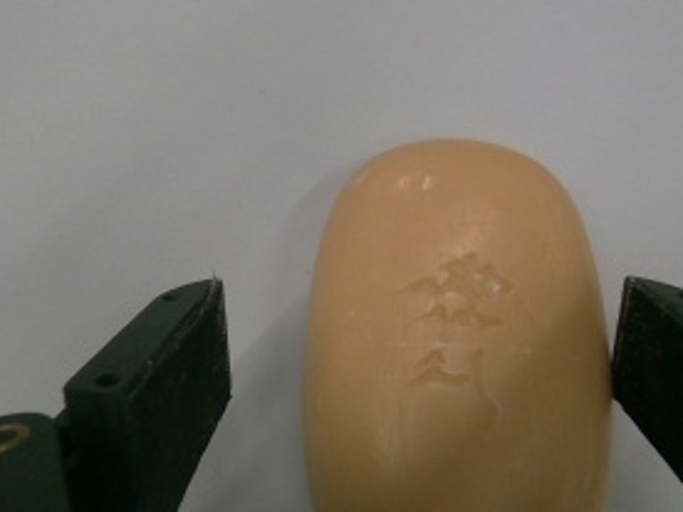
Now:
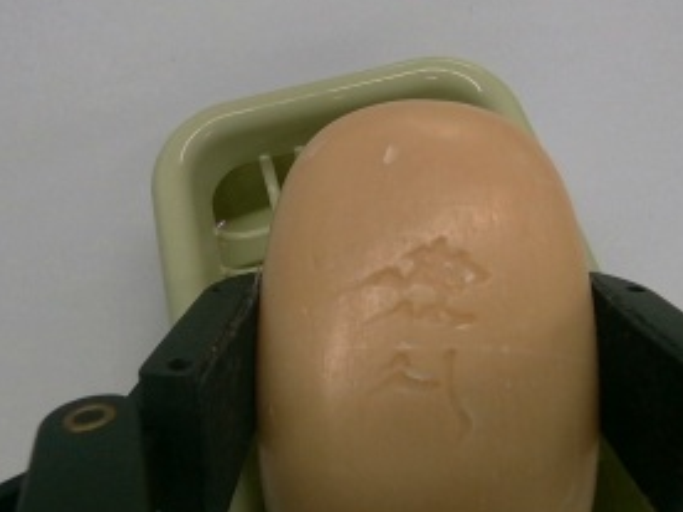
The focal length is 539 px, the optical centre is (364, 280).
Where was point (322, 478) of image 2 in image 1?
moved
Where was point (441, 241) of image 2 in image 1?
moved
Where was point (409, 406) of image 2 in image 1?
moved
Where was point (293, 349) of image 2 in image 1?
moved
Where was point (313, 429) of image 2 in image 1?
moved
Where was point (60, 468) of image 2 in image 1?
on the gripper
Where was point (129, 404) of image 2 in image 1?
on the gripper
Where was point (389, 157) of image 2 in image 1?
moved
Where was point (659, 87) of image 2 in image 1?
out of view
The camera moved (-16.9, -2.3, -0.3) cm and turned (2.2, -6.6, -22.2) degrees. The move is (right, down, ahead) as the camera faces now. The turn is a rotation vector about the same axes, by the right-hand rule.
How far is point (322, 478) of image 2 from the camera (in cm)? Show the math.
Match in image 1: it moved, so can't triangulate
Depth by eye ≈ 7.3 cm
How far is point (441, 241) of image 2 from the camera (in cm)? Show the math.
Match in image 1: it moved, so can't triangulate
Depth by eye ≈ 7.6 cm
